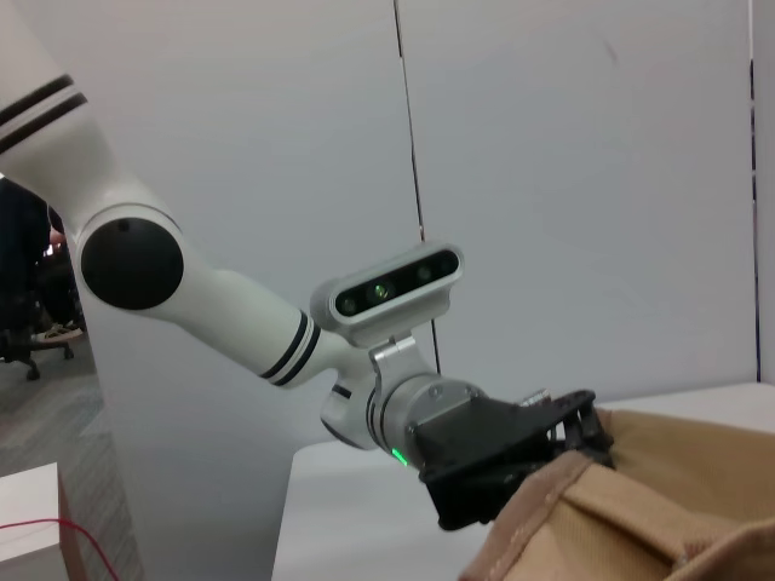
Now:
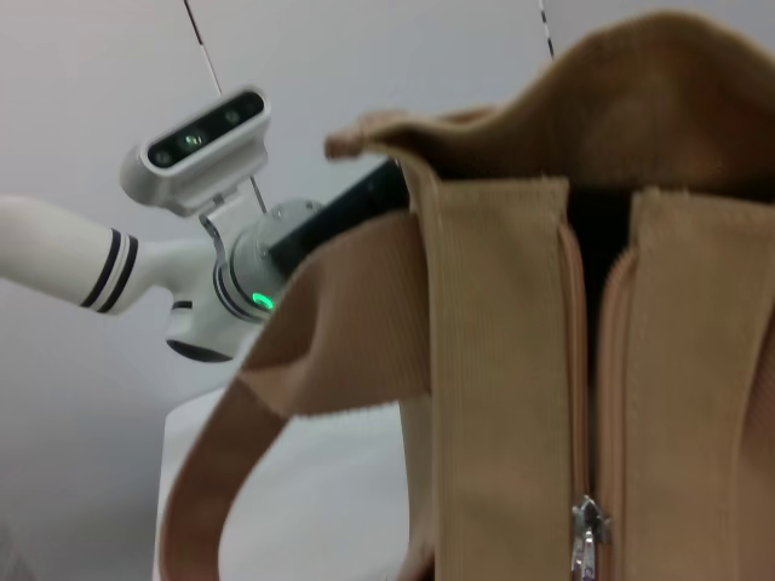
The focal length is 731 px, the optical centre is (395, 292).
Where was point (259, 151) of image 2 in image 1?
[444, 301]
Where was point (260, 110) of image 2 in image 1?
[454, 271]
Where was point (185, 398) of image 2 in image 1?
[314, 441]
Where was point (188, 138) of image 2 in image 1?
[377, 287]
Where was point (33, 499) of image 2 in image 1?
[163, 501]
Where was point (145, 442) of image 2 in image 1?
[271, 473]
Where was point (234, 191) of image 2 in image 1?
[407, 336]
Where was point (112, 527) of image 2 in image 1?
[225, 543]
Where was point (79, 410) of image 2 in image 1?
[220, 431]
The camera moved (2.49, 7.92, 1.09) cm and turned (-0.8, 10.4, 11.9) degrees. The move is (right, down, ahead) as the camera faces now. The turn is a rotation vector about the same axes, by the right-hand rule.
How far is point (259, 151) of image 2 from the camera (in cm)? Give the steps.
In image 1: (444, 301)
Lens distortion: small
Without the rotation = (444, 301) rotated by (0.8, -10.4, -11.9) degrees = (312, 294)
Parallax in y = 294 − 151 = 143 px
Pixels from centre = 294 − 292 = 2 px
Depth = (focal length × move down − pixels from centre × move ahead) ÷ parallax = (731 × 7.92 − 2 × 1.09) ÷ 143 = (5789.52 − 2.18) ÷ 143 = 5787.34 ÷ 143 = 40.5 cm
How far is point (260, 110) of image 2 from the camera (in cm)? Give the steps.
In image 1: (454, 271)
Lens distortion: small
Without the rotation = (454, 271) rotated by (0.8, -10.4, -11.9) degrees = (315, 263)
Parallax in y = 263 − 110 = 153 px
Pixels from centre = 263 − 292 = -29 px
Depth = (focal length × move down − pixels from centre × move ahead) ÷ parallax = (731 × 7.92 − (-29) × 1.09) ÷ 153 = (5789.52 − (-31.61)) ÷ 153 = 5821.13 ÷ 153 = 38.0 cm
